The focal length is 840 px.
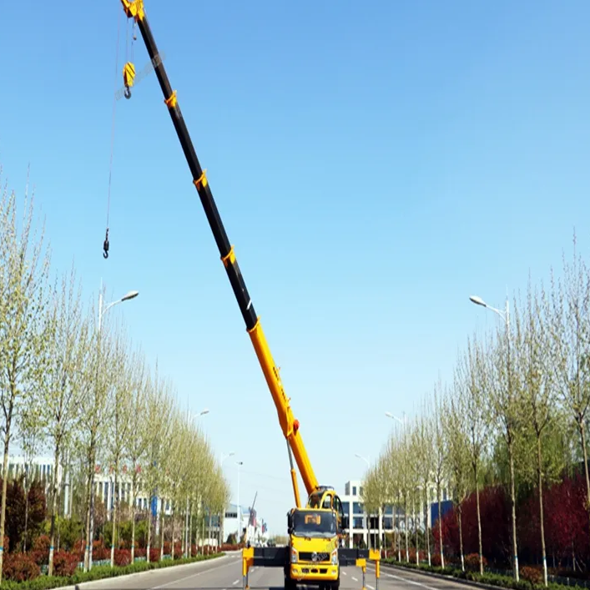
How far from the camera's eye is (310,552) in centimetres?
2664

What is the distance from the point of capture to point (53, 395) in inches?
1158

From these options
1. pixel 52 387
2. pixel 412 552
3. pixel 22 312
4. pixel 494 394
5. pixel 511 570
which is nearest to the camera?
pixel 22 312

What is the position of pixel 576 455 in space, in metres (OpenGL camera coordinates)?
(15.08, -8.60, -45.52)

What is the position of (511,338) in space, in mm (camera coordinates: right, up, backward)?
(9195, -1841, -35932)

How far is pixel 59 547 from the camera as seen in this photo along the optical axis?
170 feet

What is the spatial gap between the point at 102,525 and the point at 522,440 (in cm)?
4102

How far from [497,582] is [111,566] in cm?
1722

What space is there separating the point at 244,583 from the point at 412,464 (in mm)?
29322

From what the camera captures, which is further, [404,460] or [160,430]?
[404,460]

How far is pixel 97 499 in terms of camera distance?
72.4m

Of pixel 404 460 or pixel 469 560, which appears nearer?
pixel 469 560

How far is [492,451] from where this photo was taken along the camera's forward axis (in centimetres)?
5123

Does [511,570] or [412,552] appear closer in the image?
[511,570]

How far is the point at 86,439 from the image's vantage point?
36151mm

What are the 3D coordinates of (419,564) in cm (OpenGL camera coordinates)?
(837, -1815, -5701)

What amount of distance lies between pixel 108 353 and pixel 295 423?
1380 cm

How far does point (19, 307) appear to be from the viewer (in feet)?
82.4

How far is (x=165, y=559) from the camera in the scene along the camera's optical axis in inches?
2193

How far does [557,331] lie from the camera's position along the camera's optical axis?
1220 inches

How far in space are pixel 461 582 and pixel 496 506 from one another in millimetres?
8249

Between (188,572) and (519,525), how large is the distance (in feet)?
61.4

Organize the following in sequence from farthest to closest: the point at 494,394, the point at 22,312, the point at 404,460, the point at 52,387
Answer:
the point at 404,460, the point at 494,394, the point at 52,387, the point at 22,312
